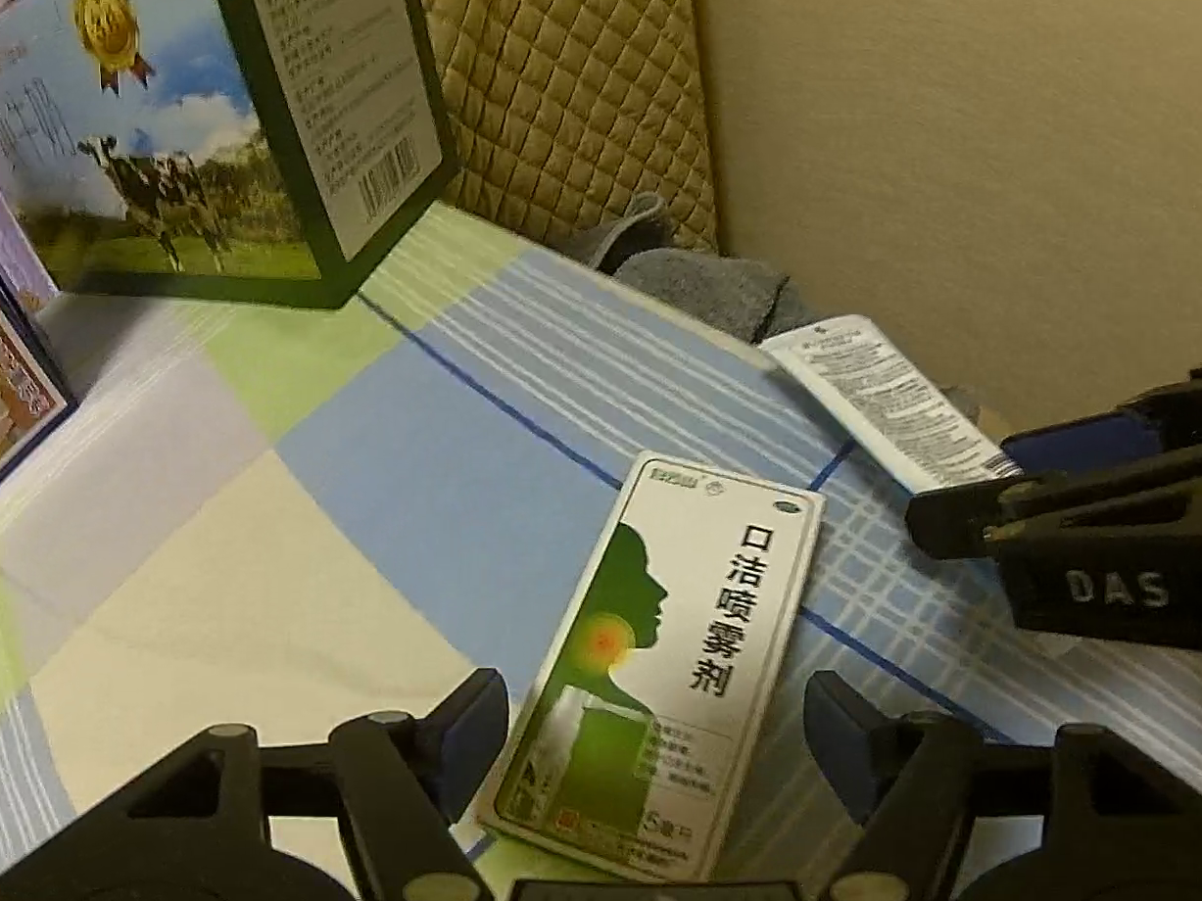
Is the breadth of the spray box at (666, 658) smaller than 5 inches? Write 1 for yes and 0 for no. 1
